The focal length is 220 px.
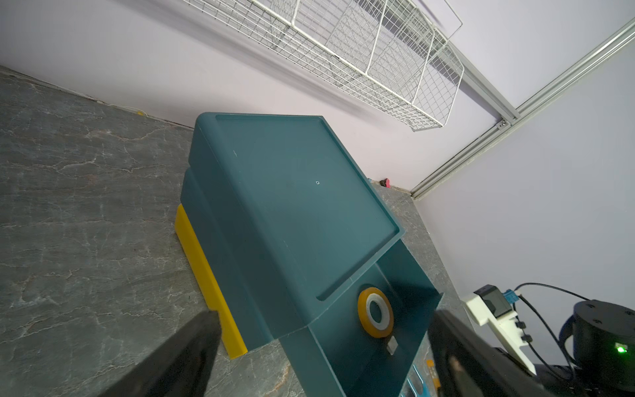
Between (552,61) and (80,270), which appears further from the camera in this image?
(552,61)

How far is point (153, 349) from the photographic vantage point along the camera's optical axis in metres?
0.272

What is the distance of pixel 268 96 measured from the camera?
1.624ft

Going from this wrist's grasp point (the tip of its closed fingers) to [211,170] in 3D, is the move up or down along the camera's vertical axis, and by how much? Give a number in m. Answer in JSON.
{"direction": "up", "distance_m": 0.073}

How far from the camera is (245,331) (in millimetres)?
253

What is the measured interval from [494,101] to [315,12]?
1.760ft

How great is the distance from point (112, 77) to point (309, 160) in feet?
1.335

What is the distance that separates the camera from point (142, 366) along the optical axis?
6.6cm

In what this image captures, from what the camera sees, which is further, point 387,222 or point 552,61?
point 552,61

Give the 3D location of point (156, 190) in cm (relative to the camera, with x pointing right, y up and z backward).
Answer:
(-27.6, 0.9, -37.4)

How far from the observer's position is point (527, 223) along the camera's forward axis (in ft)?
2.116

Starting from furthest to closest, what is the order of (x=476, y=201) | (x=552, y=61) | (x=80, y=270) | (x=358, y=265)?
(x=476, y=201) > (x=552, y=61) > (x=80, y=270) > (x=358, y=265)

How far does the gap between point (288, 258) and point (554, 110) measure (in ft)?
2.951

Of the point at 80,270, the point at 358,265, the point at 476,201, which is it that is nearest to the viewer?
the point at 358,265

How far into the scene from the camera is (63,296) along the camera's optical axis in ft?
0.838

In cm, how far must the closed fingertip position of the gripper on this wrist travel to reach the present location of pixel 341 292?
9.8

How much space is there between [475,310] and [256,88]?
51.8cm

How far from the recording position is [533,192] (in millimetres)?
649

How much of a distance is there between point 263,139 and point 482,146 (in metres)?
0.818

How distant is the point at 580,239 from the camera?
1.834ft

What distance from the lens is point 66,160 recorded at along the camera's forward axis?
32.7 centimetres

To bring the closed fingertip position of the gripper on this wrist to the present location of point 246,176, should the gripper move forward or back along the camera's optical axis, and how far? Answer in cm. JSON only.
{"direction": "forward", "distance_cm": 10.7}

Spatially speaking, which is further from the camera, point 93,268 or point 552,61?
point 552,61

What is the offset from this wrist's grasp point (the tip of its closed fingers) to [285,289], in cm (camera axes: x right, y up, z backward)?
(-2.8, -2.1, -8.7)

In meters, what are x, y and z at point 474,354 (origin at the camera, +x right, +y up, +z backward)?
(0.048, -0.046, -0.069)

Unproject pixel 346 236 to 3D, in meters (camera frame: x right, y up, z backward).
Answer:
(0.027, -0.040, -0.233)

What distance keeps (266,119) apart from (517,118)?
0.815 m
